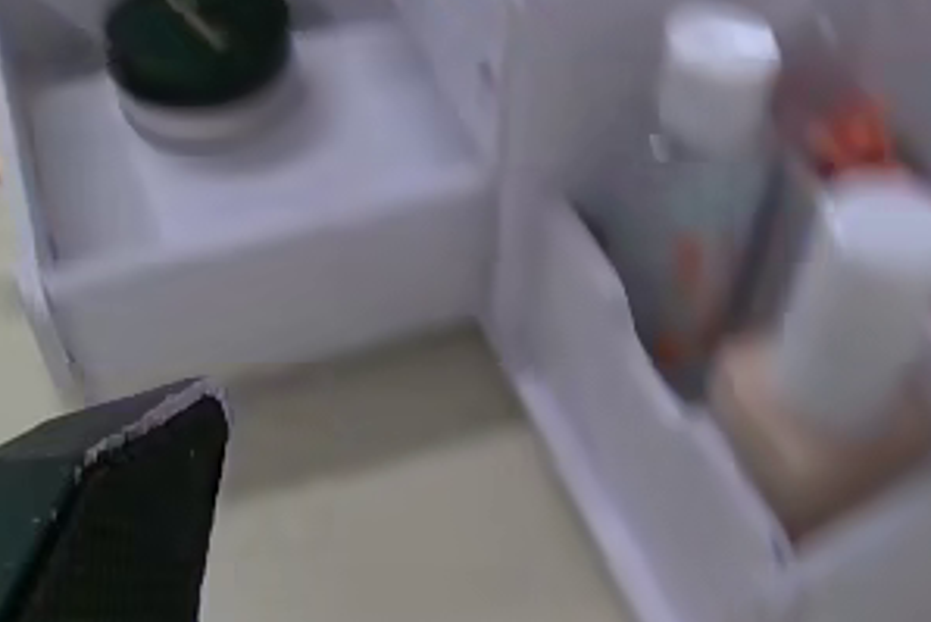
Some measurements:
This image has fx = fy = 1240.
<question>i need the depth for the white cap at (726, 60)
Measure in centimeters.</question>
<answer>25.1 centimeters</answer>
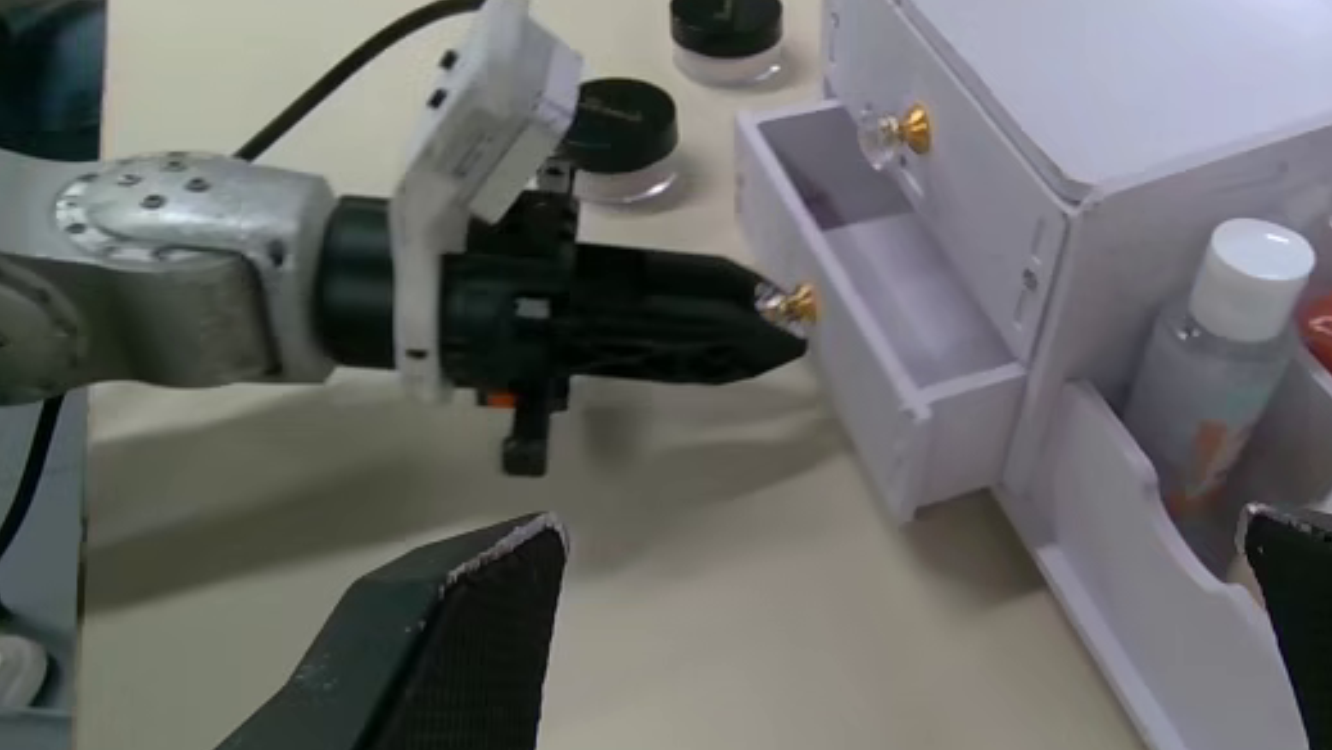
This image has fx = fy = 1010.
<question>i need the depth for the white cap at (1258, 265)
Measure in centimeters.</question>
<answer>22.3 centimeters</answer>
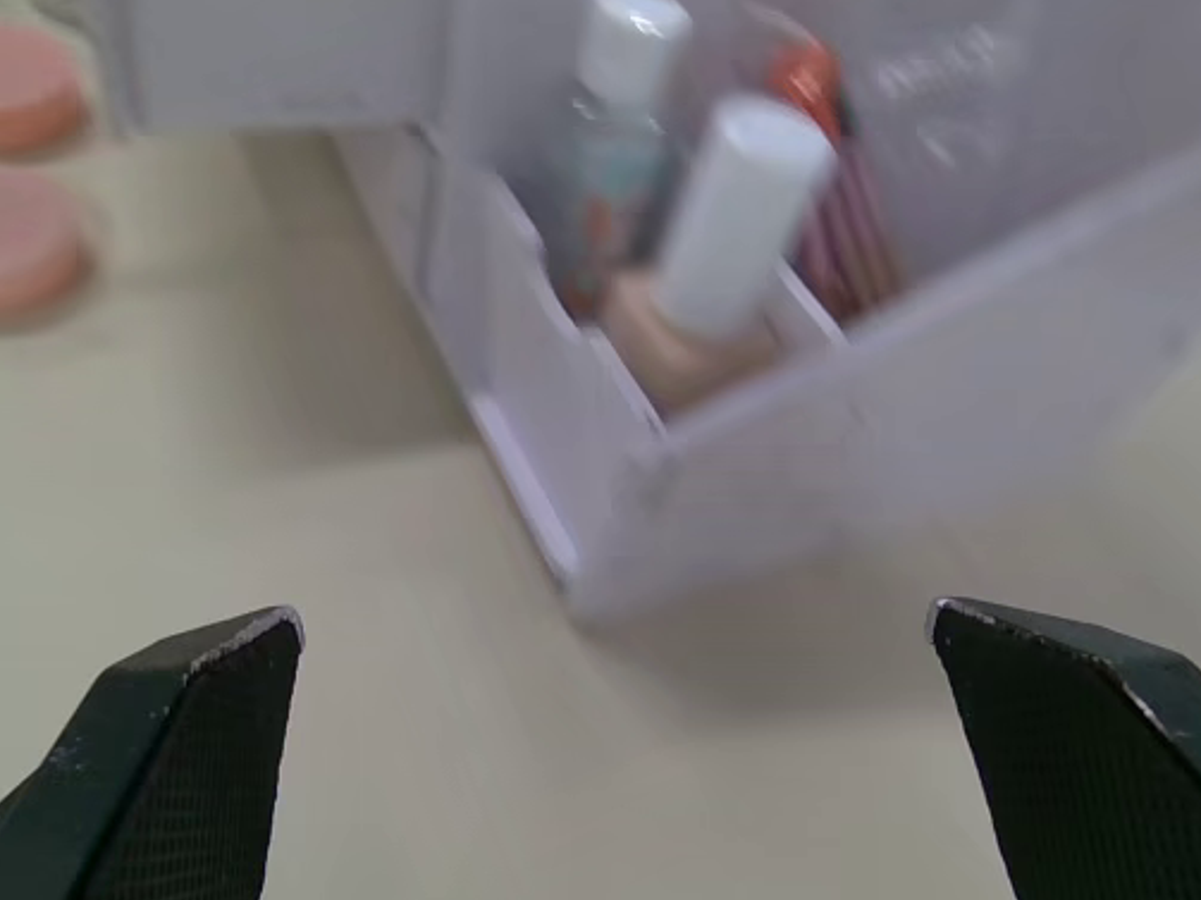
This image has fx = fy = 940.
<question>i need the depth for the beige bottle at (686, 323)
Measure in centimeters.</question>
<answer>20.8 centimeters</answer>
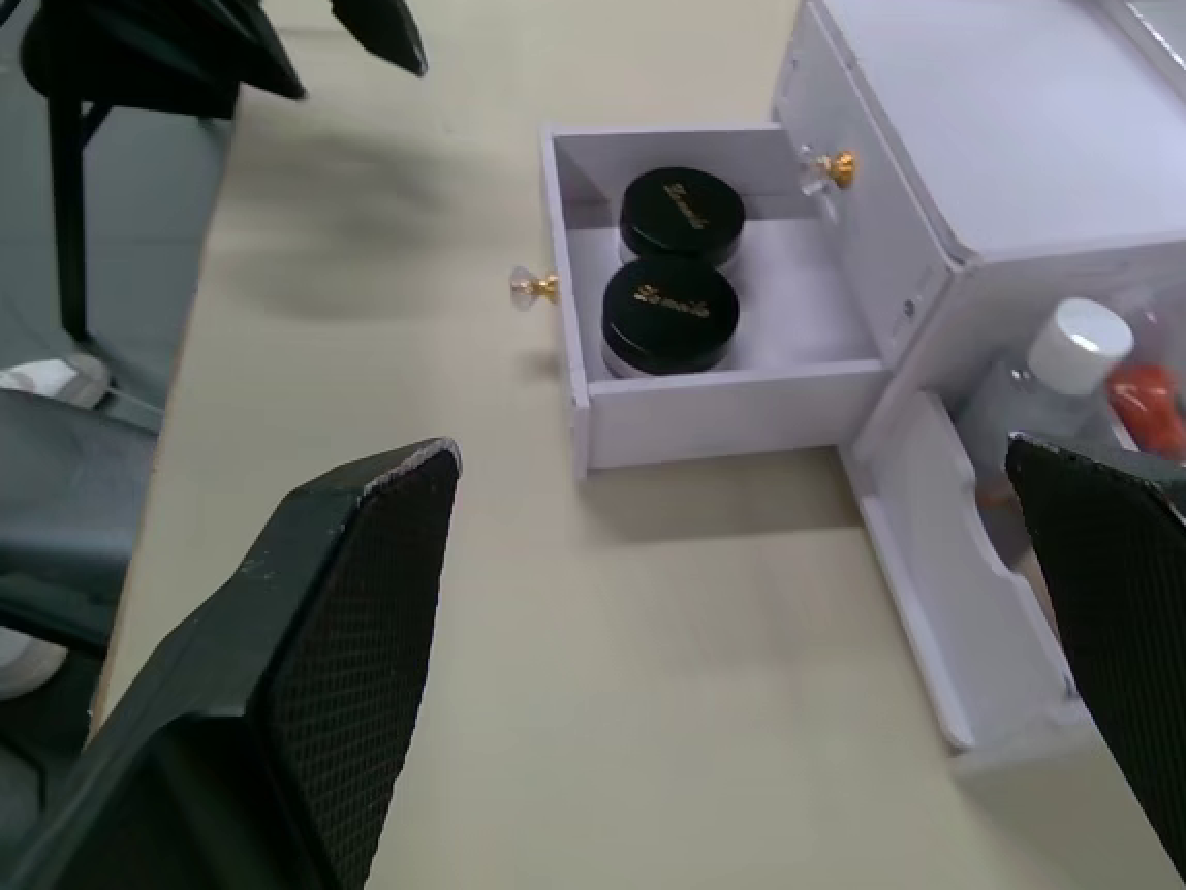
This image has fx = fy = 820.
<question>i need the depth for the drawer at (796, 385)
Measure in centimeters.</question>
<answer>28.5 centimeters</answer>
